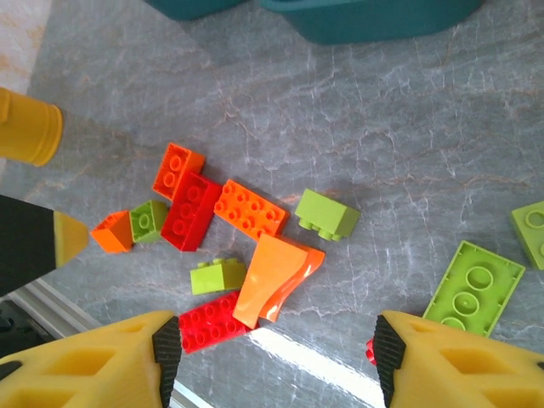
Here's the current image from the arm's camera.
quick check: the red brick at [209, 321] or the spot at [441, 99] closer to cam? The spot at [441, 99].
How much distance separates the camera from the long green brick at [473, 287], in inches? About 7.1 inches.
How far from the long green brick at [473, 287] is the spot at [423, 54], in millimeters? About 155 millimeters.
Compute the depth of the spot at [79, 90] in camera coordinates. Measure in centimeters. About 45.3 centimeters.
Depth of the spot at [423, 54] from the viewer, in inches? About 8.9 inches.
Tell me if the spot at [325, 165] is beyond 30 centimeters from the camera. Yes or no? No.
